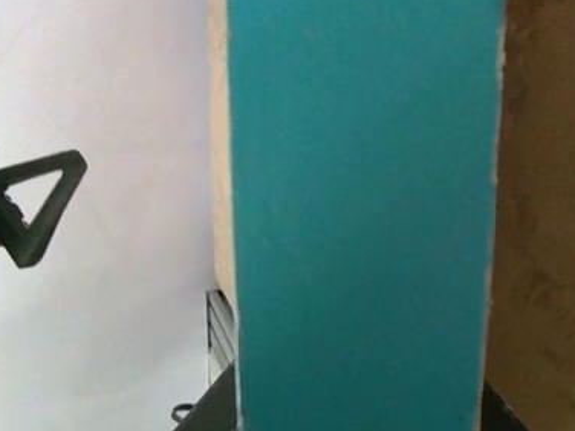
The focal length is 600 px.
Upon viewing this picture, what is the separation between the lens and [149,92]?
0.714 m

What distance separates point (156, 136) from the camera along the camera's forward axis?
2.400 feet

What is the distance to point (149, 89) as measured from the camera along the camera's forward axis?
0.712m

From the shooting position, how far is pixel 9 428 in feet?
2.547

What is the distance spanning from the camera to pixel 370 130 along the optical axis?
0.168 feet

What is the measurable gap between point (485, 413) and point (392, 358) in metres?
0.019

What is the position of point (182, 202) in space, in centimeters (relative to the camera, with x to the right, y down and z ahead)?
(-12.9, -1.7, 76.4)

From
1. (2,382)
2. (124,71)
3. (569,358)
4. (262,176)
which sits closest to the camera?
(262,176)

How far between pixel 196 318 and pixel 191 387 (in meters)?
0.099

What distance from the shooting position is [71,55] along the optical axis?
0.678 meters

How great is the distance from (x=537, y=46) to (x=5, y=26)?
0.626 metres

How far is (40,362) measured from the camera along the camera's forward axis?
0.766 metres

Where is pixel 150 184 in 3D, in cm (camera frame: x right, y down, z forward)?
(-16.4, -3.9, 74.6)

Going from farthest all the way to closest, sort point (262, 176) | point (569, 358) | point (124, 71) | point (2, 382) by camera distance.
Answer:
point (2, 382) → point (124, 71) → point (569, 358) → point (262, 176)

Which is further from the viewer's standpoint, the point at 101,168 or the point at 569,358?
the point at 101,168

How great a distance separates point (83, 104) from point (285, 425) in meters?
0.696

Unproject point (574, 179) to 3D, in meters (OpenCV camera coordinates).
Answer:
(0.083, -0.010, 0.165)

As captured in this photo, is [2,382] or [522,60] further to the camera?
[2,382]

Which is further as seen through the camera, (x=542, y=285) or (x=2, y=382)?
(x=2, y=382)

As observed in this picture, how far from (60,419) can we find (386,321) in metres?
0.830

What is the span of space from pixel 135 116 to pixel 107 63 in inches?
2.67

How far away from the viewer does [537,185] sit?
0.181m

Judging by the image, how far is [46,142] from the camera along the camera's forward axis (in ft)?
2.285
